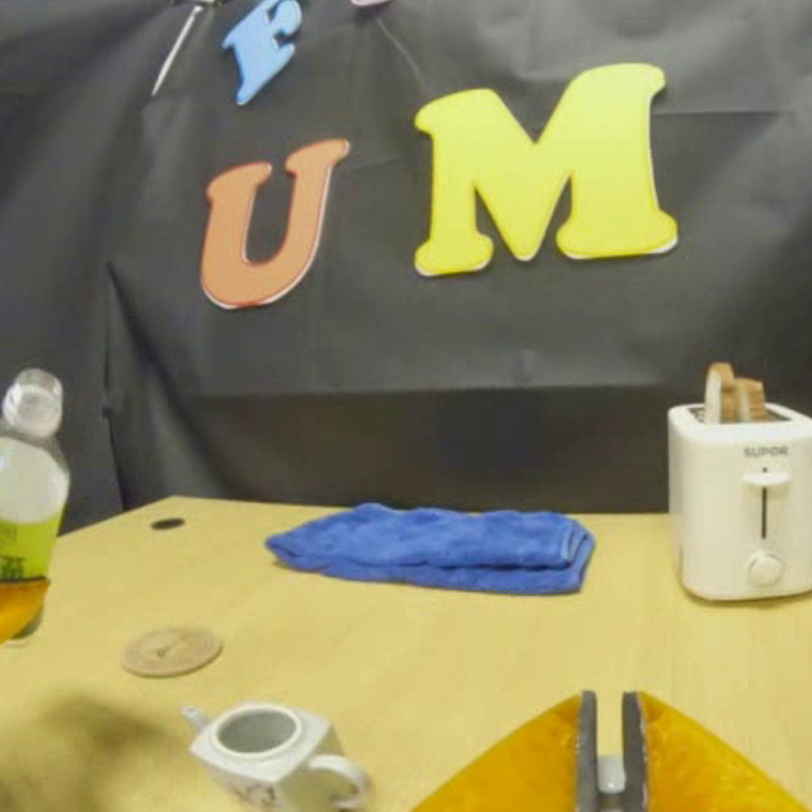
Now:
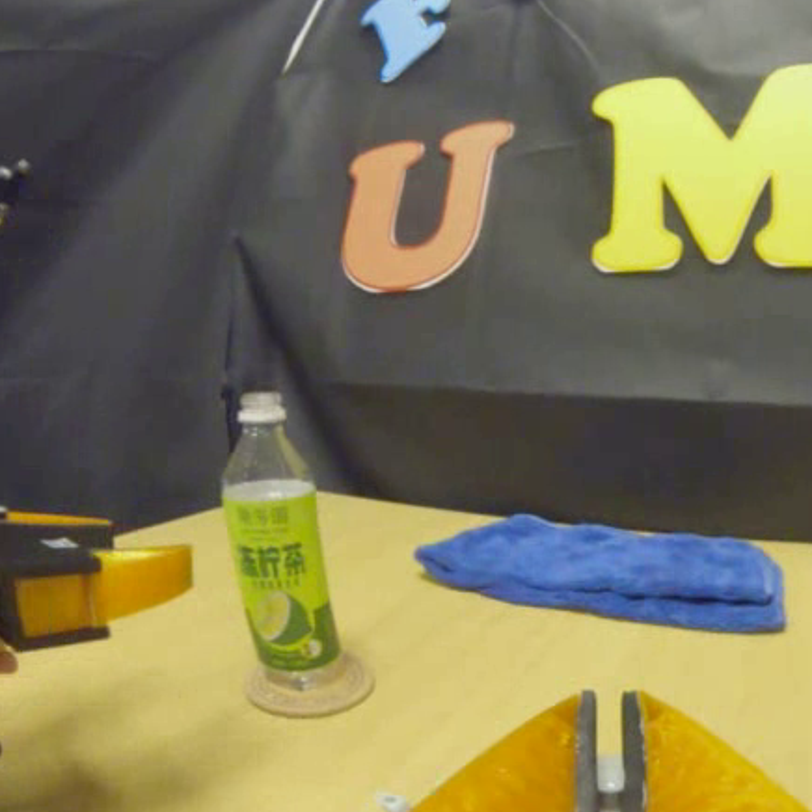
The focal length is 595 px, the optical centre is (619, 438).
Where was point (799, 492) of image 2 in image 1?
[620, 468]
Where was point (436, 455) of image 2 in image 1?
[292, 456]
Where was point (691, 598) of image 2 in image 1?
[496, 566]
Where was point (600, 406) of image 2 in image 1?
[426, 400]
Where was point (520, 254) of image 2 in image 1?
[354, 263]
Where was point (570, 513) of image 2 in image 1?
[409, 500]
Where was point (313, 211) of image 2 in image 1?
[176, 233]
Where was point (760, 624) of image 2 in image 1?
[555, 587]
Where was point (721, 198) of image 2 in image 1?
[526, 198]
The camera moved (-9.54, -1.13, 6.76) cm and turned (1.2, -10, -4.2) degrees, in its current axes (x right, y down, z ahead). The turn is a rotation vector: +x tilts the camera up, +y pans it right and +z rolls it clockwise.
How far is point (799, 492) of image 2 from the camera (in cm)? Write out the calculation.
In image 1: (620, 468)
Lens distortion: too large to triangulate
Depth ≈ 67.4 cm
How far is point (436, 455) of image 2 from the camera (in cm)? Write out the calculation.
In image 1: (292, 456)
Lens distortion: too large to triangulate
Depth ≈ 84.5 cm
